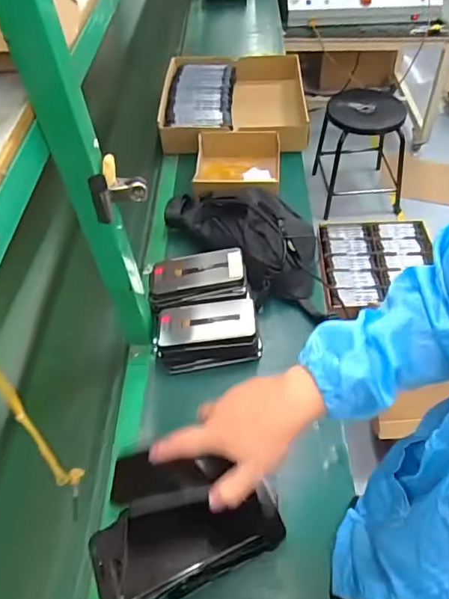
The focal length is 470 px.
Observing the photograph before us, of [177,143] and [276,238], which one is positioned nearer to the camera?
[276,238]

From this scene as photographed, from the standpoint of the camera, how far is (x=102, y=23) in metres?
0.748

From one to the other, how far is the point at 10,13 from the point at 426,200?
220.2 centimetres

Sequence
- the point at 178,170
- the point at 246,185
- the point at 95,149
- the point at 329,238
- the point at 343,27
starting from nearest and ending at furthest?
the point at 95,149 < the point at 246,185 < the point at 178,170 < the point at 329,238 < the point at 343,27

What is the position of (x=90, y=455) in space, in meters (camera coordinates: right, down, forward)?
(-0.197, 0.228, 0.746)

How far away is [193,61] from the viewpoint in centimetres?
132.5

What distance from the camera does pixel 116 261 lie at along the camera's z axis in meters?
0.656

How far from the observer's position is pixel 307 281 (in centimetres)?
87.0

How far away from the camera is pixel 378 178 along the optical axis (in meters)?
2.226

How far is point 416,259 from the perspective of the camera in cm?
150.3

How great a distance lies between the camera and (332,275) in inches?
58.17

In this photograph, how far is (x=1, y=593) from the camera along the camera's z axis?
647 millimetres

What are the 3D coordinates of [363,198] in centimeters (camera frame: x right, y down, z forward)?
(64.1, -46.7, 211.3)

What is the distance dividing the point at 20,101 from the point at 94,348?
444 mm

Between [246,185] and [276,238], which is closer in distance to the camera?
[276,238]

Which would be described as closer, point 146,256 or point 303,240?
point 303,240

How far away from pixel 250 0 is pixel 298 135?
3.769 feet

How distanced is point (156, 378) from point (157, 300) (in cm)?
12.8

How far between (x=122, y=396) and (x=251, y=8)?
1785 millimetres

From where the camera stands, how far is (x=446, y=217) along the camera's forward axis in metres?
2.132

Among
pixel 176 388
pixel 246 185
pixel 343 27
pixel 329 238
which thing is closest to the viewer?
pixel 176 388

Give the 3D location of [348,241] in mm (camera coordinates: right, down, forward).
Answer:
(420, -196, 1567)

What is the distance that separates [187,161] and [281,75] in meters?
0.464
